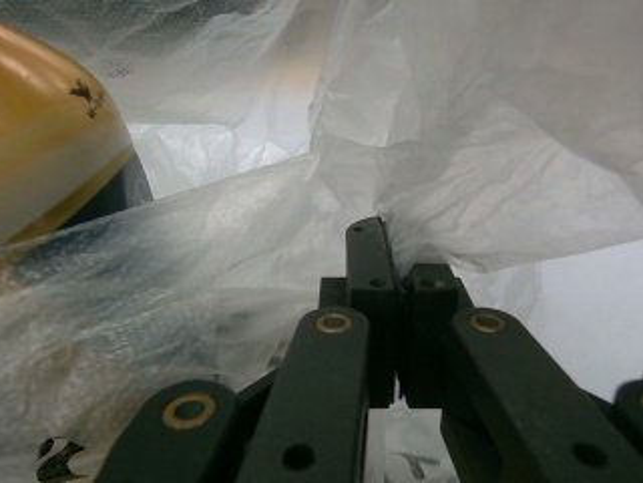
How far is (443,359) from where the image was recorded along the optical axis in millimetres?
80

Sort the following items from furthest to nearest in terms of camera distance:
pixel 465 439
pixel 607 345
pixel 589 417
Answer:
pixel 607 345 > pixel 465 439 > pixel 589 417

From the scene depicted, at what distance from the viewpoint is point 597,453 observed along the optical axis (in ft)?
0.148

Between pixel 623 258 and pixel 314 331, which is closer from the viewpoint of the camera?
pixel 314 331

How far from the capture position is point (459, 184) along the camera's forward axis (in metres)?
0.096

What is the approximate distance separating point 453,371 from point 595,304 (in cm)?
13.2

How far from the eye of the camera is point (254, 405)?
0.065m

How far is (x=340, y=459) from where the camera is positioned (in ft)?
0.157

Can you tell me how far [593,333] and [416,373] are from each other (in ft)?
0.397

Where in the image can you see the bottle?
(15, 141)

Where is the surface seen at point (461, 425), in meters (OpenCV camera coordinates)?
(0.024, 0.031, 0.072)

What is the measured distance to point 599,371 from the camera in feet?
0.496

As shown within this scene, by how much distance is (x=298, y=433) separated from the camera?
51 mm

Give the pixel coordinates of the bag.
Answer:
(499, 182)

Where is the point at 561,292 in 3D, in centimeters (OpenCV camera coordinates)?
(10.3, 2.2, 17.8)

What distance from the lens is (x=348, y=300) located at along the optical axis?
0.082 meters
